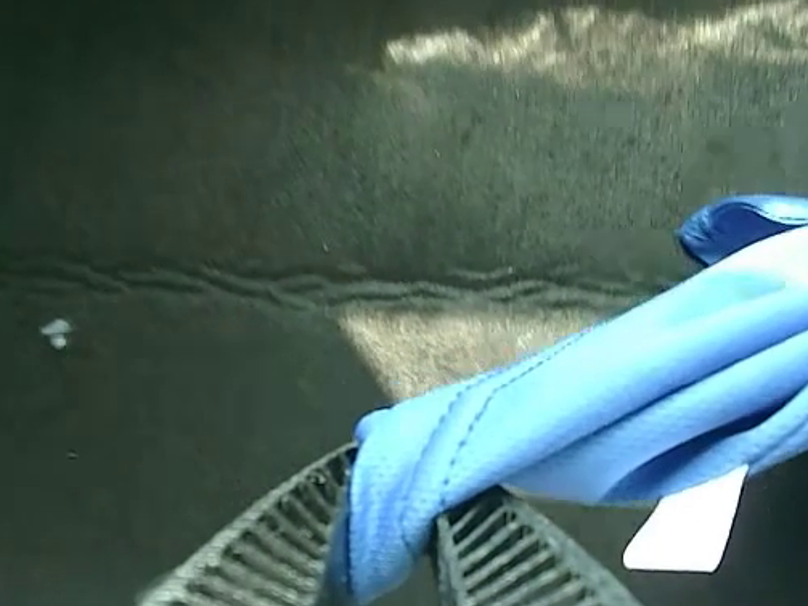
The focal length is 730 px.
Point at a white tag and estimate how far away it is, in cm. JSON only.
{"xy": [689, 524], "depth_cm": 25.7}
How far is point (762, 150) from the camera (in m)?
0.265
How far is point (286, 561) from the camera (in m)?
0.098
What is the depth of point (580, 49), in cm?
27.5
